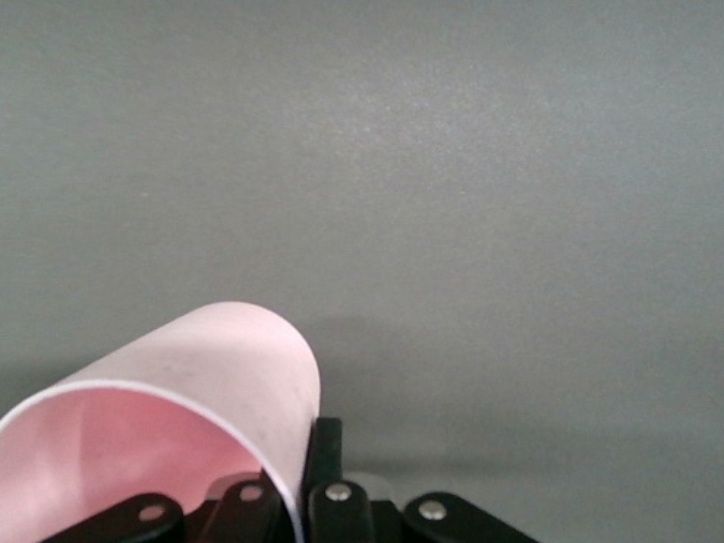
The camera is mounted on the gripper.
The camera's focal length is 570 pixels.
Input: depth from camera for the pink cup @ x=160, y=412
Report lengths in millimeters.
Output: Looks like 215 millimeters.
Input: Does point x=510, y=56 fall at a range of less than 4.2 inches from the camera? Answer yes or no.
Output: no
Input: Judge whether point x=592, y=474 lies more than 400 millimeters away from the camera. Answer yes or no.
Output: no
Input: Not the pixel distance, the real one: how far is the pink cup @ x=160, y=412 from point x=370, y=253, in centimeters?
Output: My estimate is 10.4 centimeters.
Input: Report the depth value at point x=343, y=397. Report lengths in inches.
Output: It's 9.3 inches away.
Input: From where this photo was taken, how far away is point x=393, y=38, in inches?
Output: Roughly 9.3 inches.
